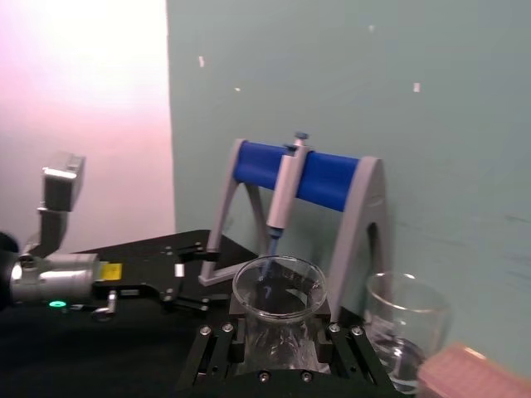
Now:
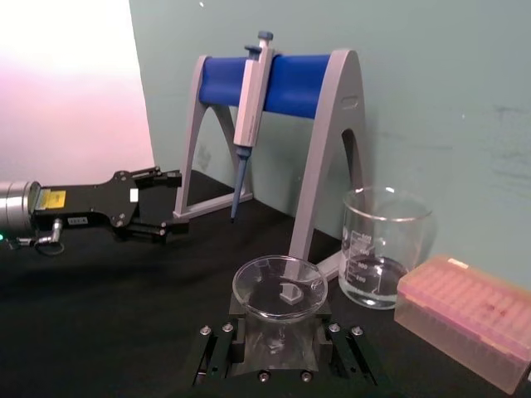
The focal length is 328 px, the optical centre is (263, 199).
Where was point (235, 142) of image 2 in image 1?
[269, 223]
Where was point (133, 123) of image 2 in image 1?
[160, 181]
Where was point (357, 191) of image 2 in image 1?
[378, 274]
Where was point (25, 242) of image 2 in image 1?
[76, 307]
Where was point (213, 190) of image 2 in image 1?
[237, 254]
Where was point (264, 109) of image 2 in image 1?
[296, 196]
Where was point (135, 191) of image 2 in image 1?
[180, 266]
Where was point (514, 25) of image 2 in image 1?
[515, 152]
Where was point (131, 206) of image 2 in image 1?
[176, 281]
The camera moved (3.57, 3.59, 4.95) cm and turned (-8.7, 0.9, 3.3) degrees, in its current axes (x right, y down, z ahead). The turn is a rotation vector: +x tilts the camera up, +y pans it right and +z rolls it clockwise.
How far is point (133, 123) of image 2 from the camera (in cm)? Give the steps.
In image 1: (160, 181)
Lens distortion: small
With the camera's turn undone = (160, 181) rotated by (8.7, -0.9, -3.3) degrees = (150, 136)
Disparity in x = 150 - 133 = 17 px
Pixels from centre = 150 - 263 = -113 px
Depth = (focal length * move right - pixels from centre * move ahead) / disparity = (328 * 3.57 - (-113) * 4.95) / 17 = (1170.96 - (-559.35)) / 17 = 1730.31 / 17 = 101.8 cm
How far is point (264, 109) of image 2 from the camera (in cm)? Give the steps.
In image 1: (296, 196)
Lens distortion: small
With the camera's turn undone = (296, 196) rotated by (8.7, -0.9, -3.3) degrees = (290, 144)
Disparity in y = 144 - 109 = 35 px
Pixels from centre = 144 - 199 = -55 px
Depth = (focal length * move down - pixels from centre * move ahead) / disparity = (328 * 3.59 - (-55) * 4.95) / 35 = (1177.52 - (-272.25)) / 35 = 1449.77 / 35 = 41.4 cm
